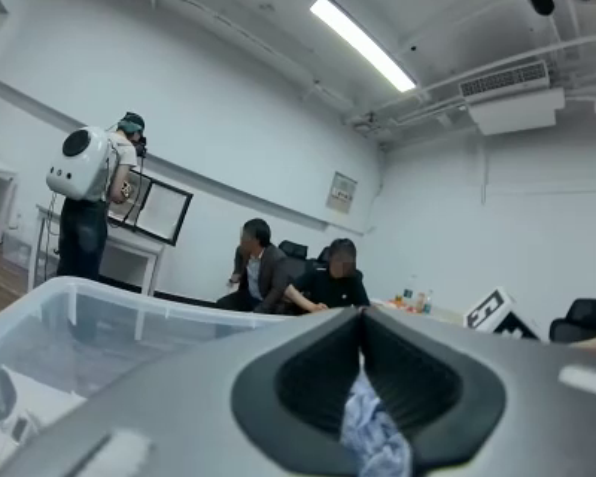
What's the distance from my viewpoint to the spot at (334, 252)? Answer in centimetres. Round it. About 160 cm
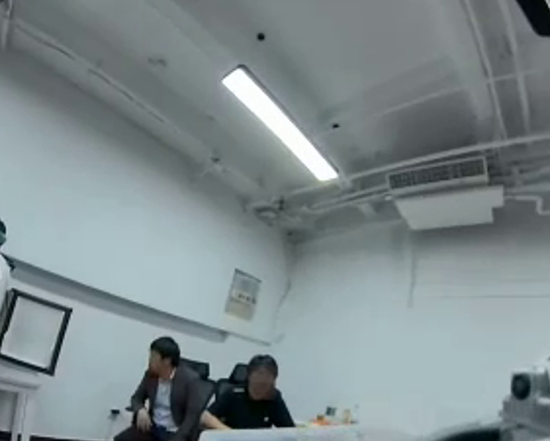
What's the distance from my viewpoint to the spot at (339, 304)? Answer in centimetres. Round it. About 334 cm
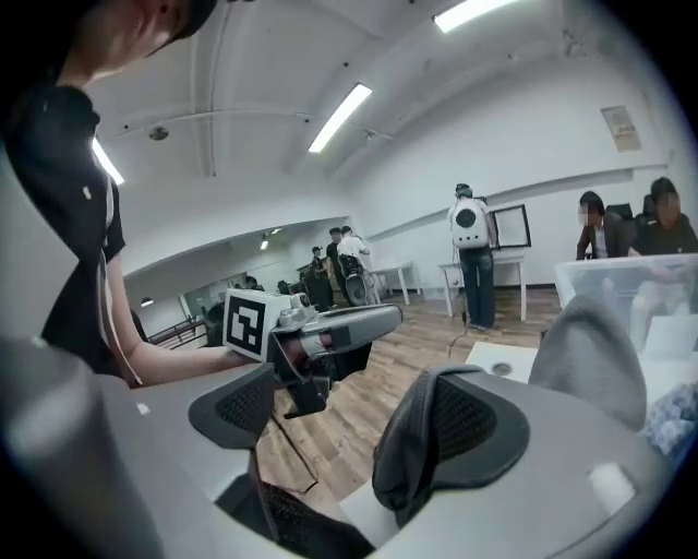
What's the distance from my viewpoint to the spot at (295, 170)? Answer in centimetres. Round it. About 286 cm
